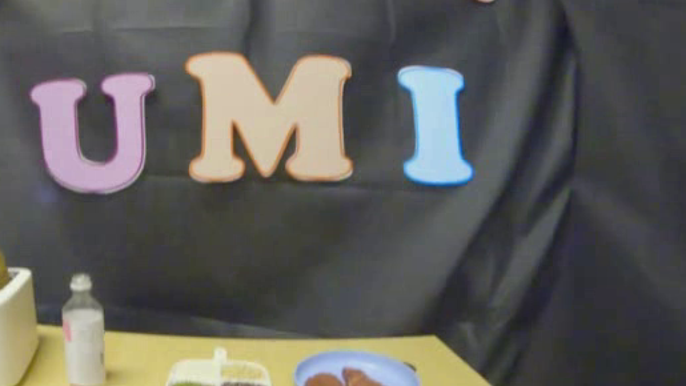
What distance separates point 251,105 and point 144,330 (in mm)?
615

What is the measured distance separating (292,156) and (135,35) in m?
0.467

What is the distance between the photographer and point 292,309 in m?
0.919

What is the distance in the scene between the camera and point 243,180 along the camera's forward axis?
888 millimetres

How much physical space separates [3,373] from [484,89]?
3.880 ft

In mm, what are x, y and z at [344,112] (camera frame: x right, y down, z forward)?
(11, -198, 938)

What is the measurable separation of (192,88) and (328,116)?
29.4cm

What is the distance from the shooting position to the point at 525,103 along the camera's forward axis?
1.023 m

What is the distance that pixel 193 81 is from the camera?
34.08 inches

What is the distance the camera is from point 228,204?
2.892 feet

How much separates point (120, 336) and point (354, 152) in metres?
0.645

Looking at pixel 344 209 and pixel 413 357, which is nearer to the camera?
pixel 413 357

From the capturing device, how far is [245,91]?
35.05 inches

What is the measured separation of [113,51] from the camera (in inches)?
32.51

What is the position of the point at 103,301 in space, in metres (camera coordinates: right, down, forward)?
(-0.515, 0.272, 0.818)

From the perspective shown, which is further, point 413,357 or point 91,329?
point 413,357

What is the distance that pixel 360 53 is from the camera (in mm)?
955

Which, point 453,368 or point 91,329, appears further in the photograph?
point 453,368

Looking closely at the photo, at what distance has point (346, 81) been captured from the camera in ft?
3.090

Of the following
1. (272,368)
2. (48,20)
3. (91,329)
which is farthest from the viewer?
(48,20)

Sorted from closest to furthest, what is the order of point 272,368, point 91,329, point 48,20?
point 91,329 → point 272,368 → point 48,20

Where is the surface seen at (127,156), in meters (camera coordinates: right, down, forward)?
(-0.443, -0.098, 0.831)

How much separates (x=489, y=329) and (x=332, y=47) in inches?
32.63
